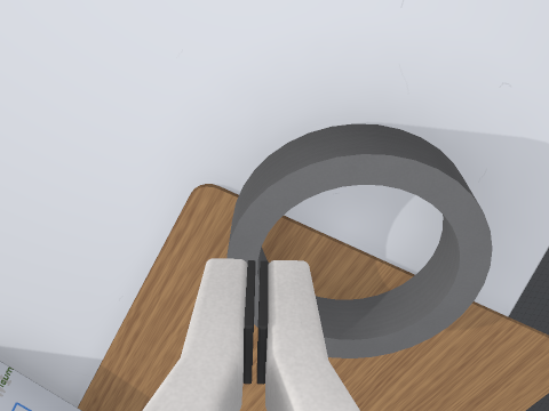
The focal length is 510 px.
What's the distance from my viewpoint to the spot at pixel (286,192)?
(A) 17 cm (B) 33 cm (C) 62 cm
A
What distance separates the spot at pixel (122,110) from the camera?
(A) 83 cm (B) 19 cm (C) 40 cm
B
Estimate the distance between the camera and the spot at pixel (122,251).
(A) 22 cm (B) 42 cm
A
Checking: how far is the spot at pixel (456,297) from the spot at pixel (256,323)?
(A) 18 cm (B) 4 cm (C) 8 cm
C
